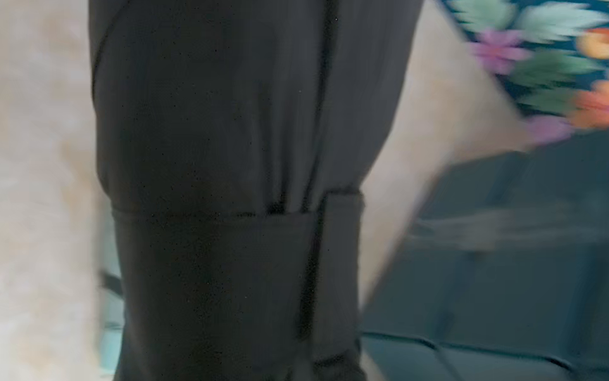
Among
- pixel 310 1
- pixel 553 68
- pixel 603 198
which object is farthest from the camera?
pixel 553 68

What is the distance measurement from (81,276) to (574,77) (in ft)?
1.91

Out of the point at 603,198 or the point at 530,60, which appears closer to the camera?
the point at 603,198

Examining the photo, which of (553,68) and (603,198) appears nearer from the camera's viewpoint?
(603,198)

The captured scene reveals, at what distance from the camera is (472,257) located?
0.37m

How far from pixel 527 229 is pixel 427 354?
0.376 ft

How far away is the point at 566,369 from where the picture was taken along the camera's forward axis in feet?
0.89

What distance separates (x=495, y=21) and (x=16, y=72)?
1.739ft

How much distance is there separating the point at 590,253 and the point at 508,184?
0.355ft

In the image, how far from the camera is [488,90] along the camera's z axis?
58.5 cm

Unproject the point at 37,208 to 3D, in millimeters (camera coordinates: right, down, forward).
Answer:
(-168, 11, 238)

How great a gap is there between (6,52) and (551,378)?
375 millimetres

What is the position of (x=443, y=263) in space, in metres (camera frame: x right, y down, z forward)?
(0.104, 0.054, 0.384)

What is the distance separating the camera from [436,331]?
0.33m

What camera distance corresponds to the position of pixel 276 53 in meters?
0.07

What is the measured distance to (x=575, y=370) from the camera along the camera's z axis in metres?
0.27

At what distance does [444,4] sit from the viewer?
0.57 m

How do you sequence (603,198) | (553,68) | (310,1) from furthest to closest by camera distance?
(553,68), (603,198), (310,1)

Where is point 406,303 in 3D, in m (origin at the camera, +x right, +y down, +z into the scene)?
(0.074, 0.083, 0.369)

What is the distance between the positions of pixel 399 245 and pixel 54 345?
309 mm

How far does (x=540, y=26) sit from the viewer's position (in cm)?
56.0

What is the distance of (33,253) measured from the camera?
0.23m
